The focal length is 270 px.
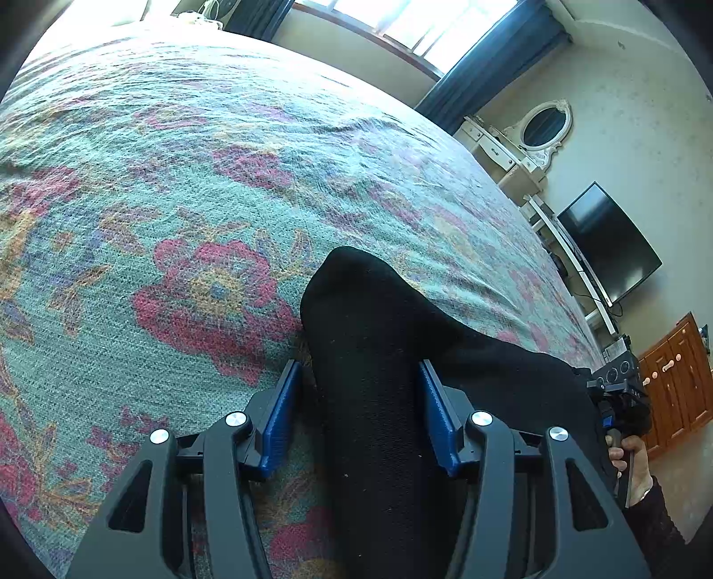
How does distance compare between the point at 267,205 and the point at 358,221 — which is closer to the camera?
the point at 267,205

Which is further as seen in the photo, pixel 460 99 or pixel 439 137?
pixel 460 99

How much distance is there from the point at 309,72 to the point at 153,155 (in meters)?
0.68

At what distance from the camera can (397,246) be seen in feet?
0.71

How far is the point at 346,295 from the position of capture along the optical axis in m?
0.11

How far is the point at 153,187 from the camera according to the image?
12.1cm

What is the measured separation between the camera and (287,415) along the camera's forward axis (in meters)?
0.09

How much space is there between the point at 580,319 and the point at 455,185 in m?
0.59

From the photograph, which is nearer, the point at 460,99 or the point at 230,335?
the point at 230,335

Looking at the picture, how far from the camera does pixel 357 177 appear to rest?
0.834ft

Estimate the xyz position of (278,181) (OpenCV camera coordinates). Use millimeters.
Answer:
(-59, -88, 187)

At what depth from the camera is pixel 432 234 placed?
277mm

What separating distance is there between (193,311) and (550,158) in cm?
303.5

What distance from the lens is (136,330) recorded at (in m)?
0.08

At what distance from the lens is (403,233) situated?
0.24 meters

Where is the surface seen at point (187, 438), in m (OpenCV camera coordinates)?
(-0.053, 0.044, 0.065)

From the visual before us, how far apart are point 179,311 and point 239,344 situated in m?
0.03

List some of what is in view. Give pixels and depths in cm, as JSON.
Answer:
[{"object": "bed", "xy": [178, 178], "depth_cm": 13.5}, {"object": "pants", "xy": [370, 356], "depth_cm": 9.7}]
